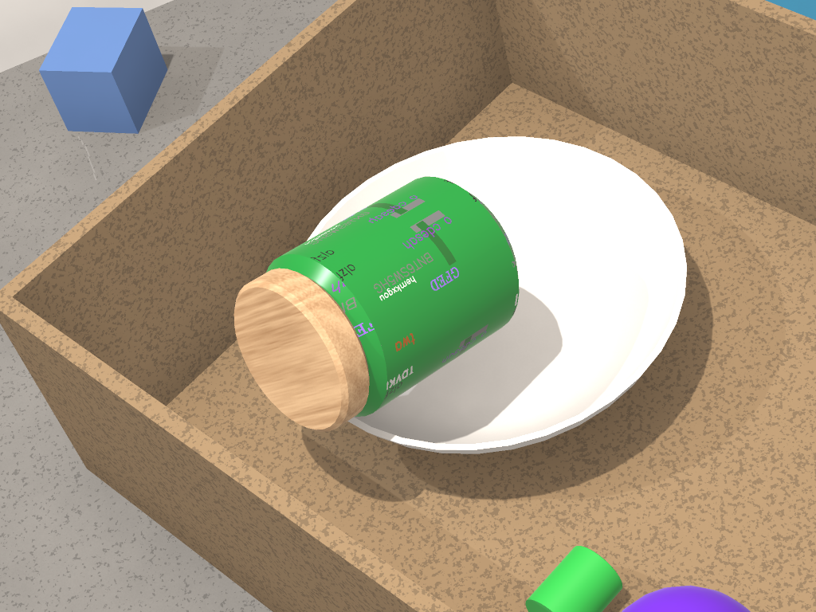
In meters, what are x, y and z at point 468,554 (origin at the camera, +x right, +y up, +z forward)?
(0.025, -0.102, 0.714)

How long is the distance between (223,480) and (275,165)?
19.8 centimetres

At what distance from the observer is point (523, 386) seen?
0.758 m

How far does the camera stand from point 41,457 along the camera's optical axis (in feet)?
2.609

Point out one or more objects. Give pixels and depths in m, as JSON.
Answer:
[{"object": "cap", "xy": [577, 585], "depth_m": 0.667}]

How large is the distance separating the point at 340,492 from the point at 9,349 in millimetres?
200

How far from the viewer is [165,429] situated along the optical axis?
2.084ft

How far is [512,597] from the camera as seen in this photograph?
2.285 ft

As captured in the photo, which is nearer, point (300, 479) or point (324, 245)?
point (324, 245)

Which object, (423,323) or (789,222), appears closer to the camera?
(423,323)

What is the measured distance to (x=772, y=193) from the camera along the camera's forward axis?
0.795 metres

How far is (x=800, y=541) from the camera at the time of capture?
68.7 cm

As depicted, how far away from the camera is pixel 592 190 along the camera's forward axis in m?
0.788

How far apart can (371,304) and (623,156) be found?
0.219 meters

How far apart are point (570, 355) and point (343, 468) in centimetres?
11.2

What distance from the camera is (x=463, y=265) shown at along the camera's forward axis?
0.696 meters

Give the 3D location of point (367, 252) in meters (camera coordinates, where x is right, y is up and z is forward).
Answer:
(-0.016, 0.021, 0.682)

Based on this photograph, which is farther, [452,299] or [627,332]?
[627,332]
